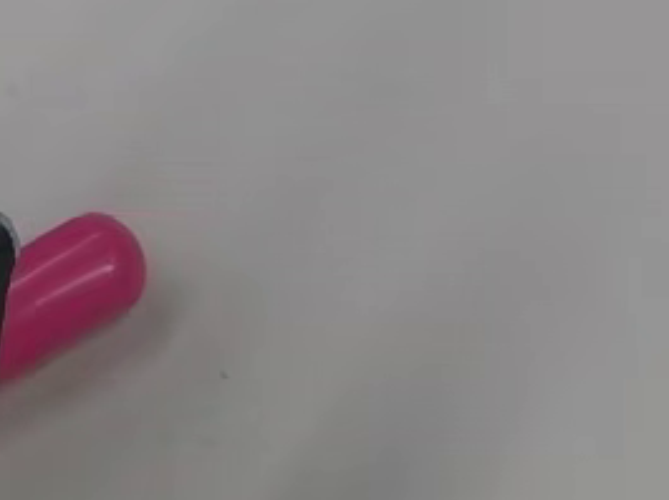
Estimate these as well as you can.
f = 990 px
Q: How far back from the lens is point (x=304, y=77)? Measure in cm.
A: 22.1 centimeters.
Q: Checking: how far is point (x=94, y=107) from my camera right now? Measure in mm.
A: 207 millimeters.
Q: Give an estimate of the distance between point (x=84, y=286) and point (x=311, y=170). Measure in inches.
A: 2.3 inches.
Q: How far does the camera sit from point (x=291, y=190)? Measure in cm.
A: 21.0 centimeters.
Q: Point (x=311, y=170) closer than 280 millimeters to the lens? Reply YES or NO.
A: YES.
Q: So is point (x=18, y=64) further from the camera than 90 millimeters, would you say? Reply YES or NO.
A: YES.
